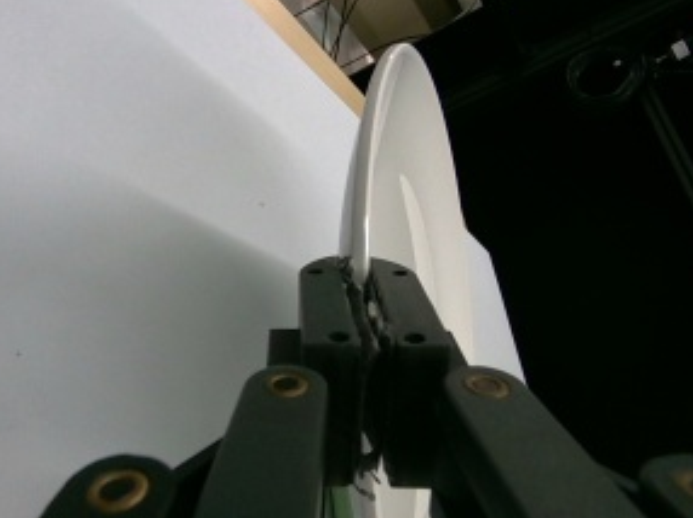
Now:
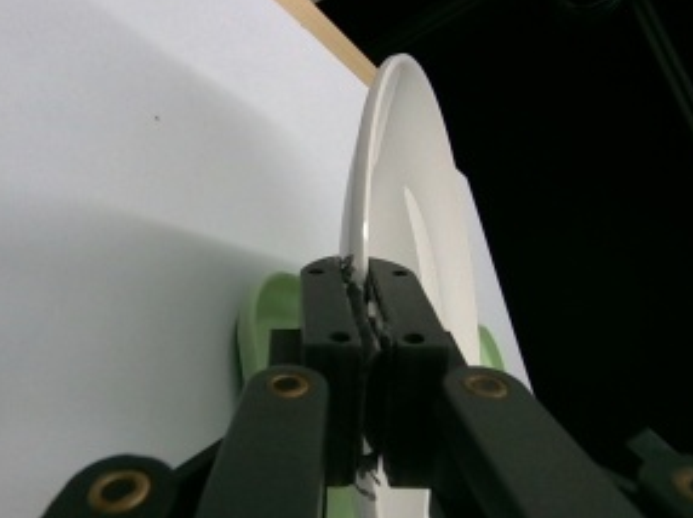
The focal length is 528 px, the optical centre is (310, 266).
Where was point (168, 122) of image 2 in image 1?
[268, 206]
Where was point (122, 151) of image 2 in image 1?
[239, 232]
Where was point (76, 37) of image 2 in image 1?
[209, 139]
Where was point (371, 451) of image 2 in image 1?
on the gripper
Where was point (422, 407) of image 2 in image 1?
on the gripper
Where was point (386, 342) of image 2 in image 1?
on the gripper
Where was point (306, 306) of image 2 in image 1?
on the gripper
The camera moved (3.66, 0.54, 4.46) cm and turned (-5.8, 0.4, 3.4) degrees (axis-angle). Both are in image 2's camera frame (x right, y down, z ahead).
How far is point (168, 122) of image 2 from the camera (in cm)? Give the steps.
Match in image 1: (268, 206)
Lens distortion: small
Corrected for the turn = (268, 206) rotated by (5.8, -0.4, -3.4) degrees = (258, 154)
Shift in x = 258 − 168 = 90 px
Pixels from centre = 258 − 310 = -52 px
Depth = (focal length × move right − pixels from centre × move ahead) ÷ shift = (528 × 3.66 − (-52) × 4.46) ÷ 90 = (1932.48 − (-231.92)) ÷ 90 = 2164.4 ÷ 90 = 24.0 cm
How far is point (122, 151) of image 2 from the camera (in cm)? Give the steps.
Match in image 1: (239, 232)
Lens distortion: small
Corrected for the turn = (239, 232) rotated by (5.8, -0.4, -3.4) degrees = (231, 182)
Shift in x = 231 − 122 = 109 px
Pixels from centre = 231 − 310 = -79 px
Depth = (focal length × move right − pixels from centre × move ahead) ÷ shift = (528 × 3.66 − (-79) × 4.46) ÷ 109 = (1932.48 − (-352.34)) ÷ 109 = 2284.82 ÷ 109 = 21.0 cm
